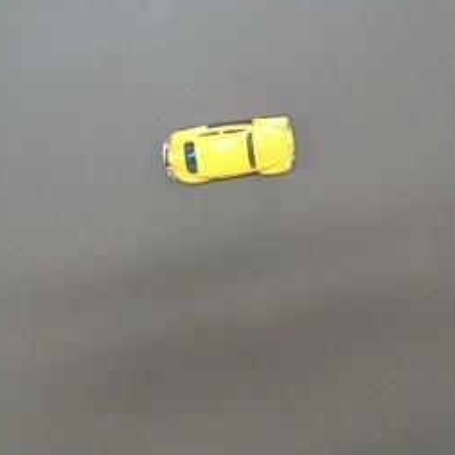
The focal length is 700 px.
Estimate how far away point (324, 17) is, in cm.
58.1
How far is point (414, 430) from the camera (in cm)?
65.3
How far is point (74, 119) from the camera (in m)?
0.594
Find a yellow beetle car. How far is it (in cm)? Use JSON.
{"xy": [227, 150], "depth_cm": 56.8}
